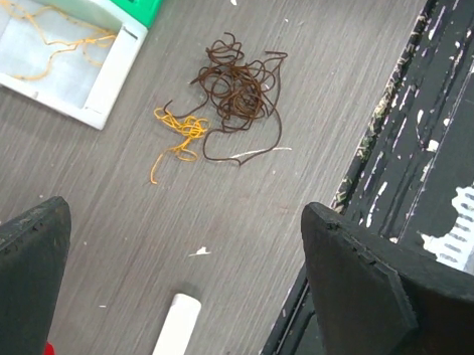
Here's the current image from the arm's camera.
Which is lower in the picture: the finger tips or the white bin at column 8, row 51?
The finger tips
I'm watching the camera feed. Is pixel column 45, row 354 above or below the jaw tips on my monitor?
Below
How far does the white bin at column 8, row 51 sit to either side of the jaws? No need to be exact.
Left: 8 inches
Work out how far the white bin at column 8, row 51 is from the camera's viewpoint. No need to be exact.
20 inches
